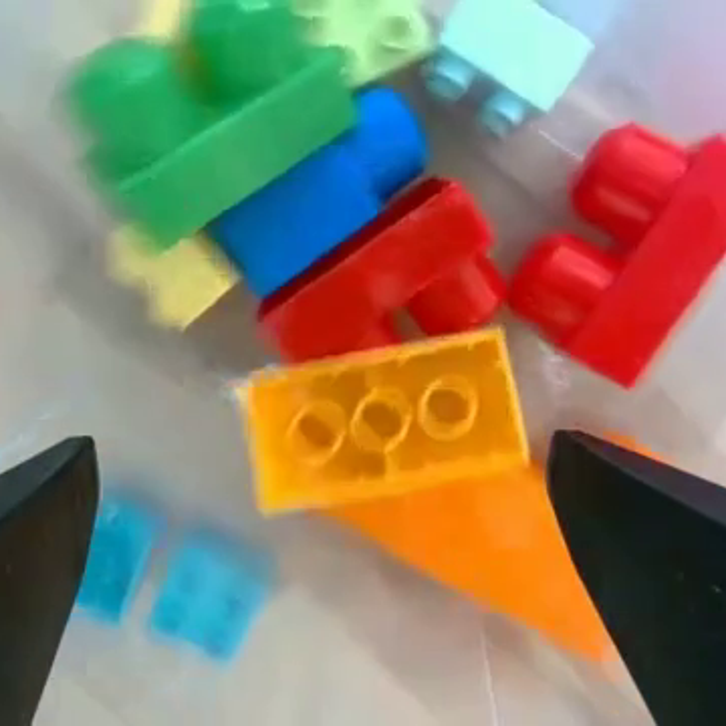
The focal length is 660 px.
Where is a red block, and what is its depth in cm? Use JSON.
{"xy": [386, 263], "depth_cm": 16.6}
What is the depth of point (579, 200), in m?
0.18
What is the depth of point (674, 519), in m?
0.08
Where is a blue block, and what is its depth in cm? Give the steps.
Location: (321, 182)
Edge pixels: (239, 269), (414, 113)
Size in pixels = √((414 - 239)² + (269 - 113)²) = 234 px
Physical size ≈ 6.1 cm
Distance from the camera = focal length × physical size / size in pixels = 660 × 6.1 / 234 = 17.2 cm
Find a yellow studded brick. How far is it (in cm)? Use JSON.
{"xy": [382, 436], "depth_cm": 15.5}
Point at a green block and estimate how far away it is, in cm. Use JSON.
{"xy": [210, 111], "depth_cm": 15.3}
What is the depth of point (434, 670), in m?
0.23
